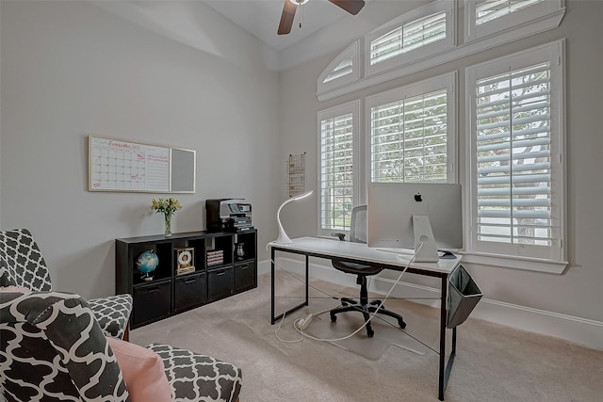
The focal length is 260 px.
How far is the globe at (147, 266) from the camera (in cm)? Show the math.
Edges: (147, 250), (147, 280)
True size ≈ 28.8 cm
Size in the image = 280 − 250 = 30 px
Depth = focal length × true size ÷ size in the image = 260 × 28.8 ÷ 30 = 249.6 cm
